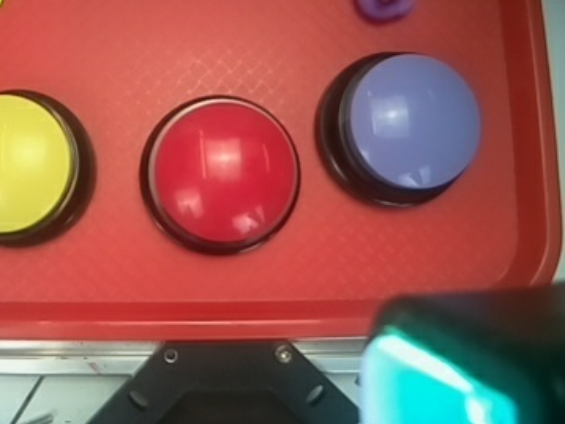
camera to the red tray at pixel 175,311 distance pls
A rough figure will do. Approximately 29cm.
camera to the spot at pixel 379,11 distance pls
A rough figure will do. Approximately 31cm.
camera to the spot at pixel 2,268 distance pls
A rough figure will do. Approximately 27cm.
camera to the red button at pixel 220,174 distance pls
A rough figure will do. Approximately 27cm.
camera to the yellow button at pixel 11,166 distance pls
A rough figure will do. Approximately 25cm.
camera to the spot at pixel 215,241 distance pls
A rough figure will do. Approximately 28cm.
